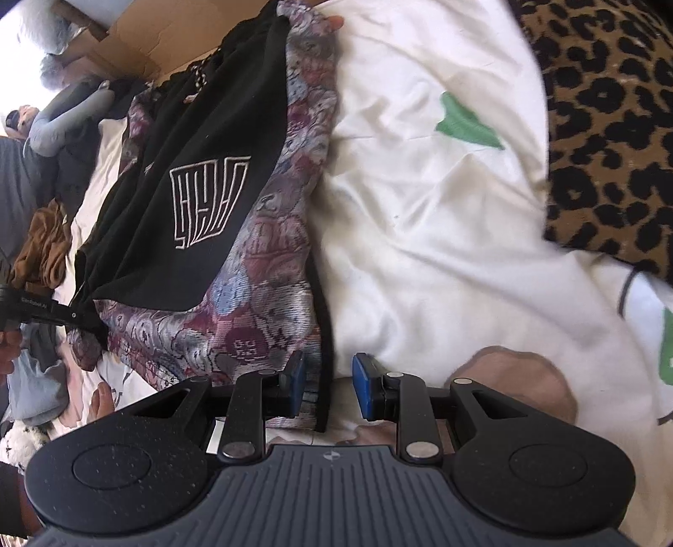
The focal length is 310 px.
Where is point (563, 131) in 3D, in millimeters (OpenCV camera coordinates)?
(122, -82, 118)

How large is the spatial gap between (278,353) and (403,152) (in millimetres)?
147

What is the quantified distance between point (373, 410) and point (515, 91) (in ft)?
0.694

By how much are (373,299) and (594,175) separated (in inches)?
5.49

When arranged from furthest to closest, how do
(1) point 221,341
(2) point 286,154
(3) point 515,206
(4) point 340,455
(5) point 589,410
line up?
1. (2) point 286,154
2. (1) point 221,341
3. (3) point 515,206
4. (5) point 589,410
5. (4) point 340,455

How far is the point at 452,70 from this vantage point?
0.180 meters

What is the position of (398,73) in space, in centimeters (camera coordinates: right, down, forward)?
(5.0, -16.8, 20.3)

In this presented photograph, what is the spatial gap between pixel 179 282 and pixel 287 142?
0.481ft

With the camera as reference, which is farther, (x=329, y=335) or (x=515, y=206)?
(x=329, y=335)

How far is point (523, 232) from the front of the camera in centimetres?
13.3

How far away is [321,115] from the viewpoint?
21.8 centimetres

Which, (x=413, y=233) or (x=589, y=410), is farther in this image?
(x=413, y=233)

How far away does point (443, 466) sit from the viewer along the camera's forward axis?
5.3 centimetres

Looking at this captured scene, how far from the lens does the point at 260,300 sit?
0.567 ft

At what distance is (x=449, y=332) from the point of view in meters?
0.144

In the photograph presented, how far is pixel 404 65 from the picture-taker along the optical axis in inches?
7.95

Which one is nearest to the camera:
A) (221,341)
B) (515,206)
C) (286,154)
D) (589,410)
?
(589,410)

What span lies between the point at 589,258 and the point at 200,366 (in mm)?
223

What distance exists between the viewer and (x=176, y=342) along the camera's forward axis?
0.188 meters

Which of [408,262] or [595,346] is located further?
[408,262]

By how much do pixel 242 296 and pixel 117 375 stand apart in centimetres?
25.8

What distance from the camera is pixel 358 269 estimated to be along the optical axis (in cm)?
17.7

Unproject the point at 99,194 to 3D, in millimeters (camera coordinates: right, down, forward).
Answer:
(-456, -178, 461)
